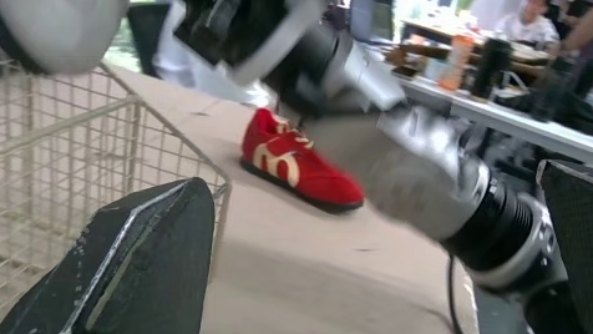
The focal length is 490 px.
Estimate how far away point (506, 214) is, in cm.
28.4
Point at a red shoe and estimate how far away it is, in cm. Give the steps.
Pixel: (277, 153)
Opposite edges: (245, 132), (358, 207)
Apparent size = sqrt((358 - 245)^2 + (207 - 132)^2) = 136 px
True size: about 15.1 cm
Depth = focal length * true size / apparent size = 490 * 15.1 / 136 = 54.4 cm
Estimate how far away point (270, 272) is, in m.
0.391
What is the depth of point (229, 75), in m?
0.228
